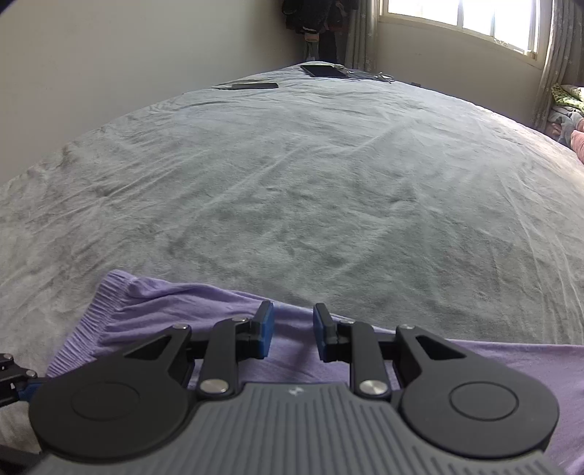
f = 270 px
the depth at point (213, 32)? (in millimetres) 1290 mm
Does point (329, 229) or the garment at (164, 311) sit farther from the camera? Point (329, 229)
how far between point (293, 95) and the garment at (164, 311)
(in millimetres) 719 mm
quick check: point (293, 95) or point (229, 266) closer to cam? Point (229, 266)
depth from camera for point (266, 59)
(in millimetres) 1758 mm
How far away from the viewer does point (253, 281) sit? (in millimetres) 208 mm
